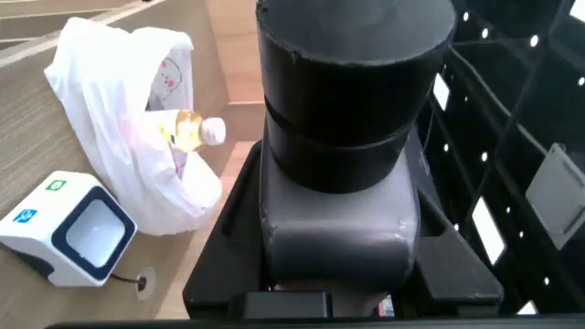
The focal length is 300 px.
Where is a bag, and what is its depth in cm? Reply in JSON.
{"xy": [119, 71], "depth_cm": 35.0}
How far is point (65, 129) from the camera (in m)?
0.379
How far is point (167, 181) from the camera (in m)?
0.398
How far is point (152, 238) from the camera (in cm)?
56.1
